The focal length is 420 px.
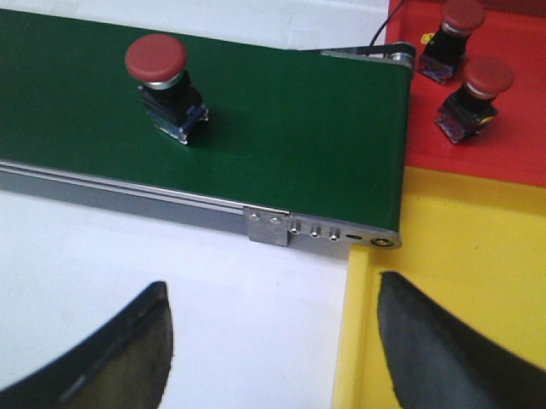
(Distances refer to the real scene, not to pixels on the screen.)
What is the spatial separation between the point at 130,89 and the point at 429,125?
0.899ft

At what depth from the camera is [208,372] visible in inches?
12.45

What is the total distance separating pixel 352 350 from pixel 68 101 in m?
0.289

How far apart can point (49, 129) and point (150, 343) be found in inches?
11.24

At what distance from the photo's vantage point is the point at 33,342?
32.9cm

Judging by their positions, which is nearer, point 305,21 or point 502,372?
point 502,372

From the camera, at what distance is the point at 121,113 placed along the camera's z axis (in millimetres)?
333

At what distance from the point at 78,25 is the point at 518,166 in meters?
0.413

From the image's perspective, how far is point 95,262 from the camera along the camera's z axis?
1.165ft

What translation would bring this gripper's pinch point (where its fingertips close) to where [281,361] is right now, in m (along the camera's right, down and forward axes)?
(0.005, 0.094, 0.201)

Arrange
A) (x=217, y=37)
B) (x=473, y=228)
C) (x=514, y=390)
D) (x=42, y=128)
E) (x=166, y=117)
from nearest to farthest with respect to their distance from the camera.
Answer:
1. (x=514, y=390)
2. (x=166, y=117)
3. (x=42, y=128)
4. (x=473, y=228)
5. (x=217, y=37)

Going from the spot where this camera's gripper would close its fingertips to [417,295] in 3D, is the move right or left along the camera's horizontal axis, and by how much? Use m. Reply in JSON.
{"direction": "right", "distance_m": 0.031}

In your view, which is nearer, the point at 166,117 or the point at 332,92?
the point at 166,117

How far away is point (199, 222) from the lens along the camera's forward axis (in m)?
0.369

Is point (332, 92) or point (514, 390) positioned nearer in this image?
point (514, 390)

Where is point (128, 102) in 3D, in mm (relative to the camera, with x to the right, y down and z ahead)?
(-113, -74, 338)

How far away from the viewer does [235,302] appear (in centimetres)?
33.8

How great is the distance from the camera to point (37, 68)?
35.4 cm

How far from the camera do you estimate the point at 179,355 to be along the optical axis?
1.057 feet

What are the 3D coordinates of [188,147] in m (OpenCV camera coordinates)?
(-0.062, -0.036, 0.320)

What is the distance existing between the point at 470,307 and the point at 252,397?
0.594 feet

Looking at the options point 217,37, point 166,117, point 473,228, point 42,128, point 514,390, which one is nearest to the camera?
point 514,390

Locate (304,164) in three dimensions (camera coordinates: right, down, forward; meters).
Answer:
(0.025, -0.023, 0.312)

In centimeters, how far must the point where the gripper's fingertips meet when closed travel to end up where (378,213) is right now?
19.2

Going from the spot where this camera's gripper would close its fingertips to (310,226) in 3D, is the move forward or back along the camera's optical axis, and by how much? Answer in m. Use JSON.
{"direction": "forward", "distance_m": 0.181}

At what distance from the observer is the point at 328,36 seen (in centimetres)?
45.9

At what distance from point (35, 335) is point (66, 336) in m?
0.024
